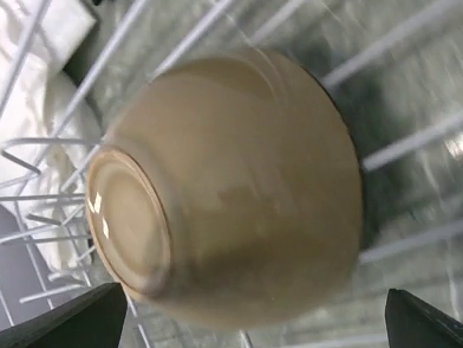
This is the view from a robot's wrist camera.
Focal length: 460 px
Input: Width of the beige bowl please. In centimetres, please. Format: JSON
Output: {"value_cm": 9.8}
Input: Depth of the beige bowl from the viewer? In centimetres, please. Format: JSON
Output: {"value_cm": 13.6}
